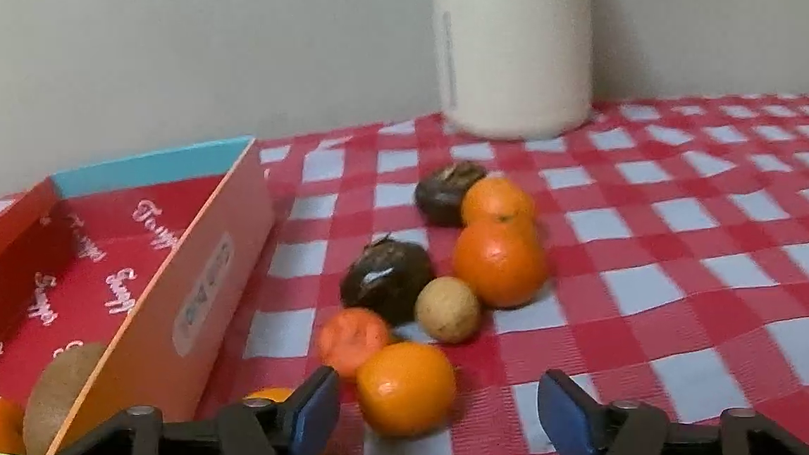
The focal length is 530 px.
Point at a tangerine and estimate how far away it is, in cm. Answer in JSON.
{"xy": [492, 196], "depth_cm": 25.5}
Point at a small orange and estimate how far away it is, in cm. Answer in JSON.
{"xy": [406, 387], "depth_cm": 16.3}
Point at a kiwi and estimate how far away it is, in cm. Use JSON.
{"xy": [65, 375], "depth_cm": 13.7}
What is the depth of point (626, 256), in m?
0.256
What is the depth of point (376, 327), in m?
0.195
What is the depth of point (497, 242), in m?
0.217
